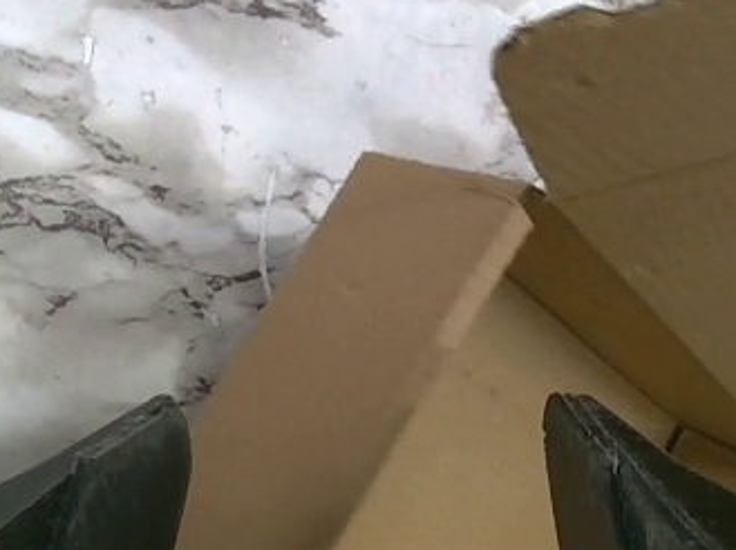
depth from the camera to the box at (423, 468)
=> ~23.7 centimetres.
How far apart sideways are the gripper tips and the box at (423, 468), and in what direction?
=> Right: 1.2 centimetres.
